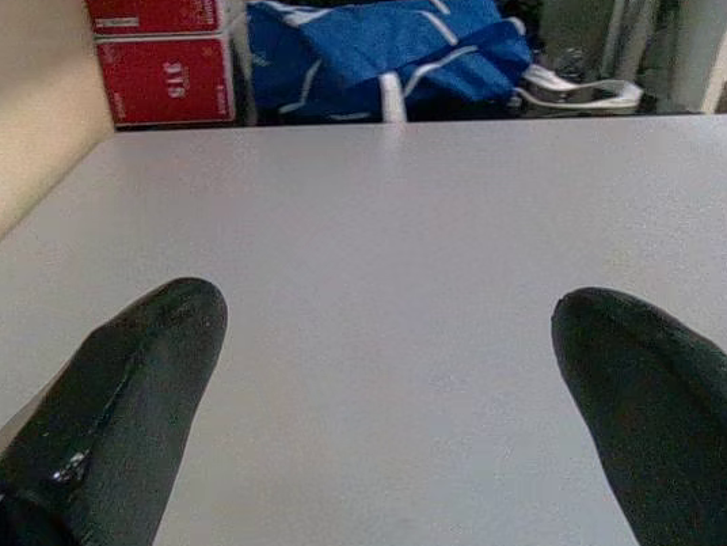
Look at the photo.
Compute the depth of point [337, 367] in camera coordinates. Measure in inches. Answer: About 11.2 inches.
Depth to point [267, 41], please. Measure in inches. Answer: Around 26.8 inches.
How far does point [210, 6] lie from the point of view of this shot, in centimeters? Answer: The camera is 63.4 centimeters from point [210, 6].
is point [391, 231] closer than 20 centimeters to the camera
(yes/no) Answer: No
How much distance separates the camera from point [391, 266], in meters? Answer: Roughly 0.378 meters.
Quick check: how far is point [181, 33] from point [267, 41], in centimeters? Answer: I get 10.5 centimeters.
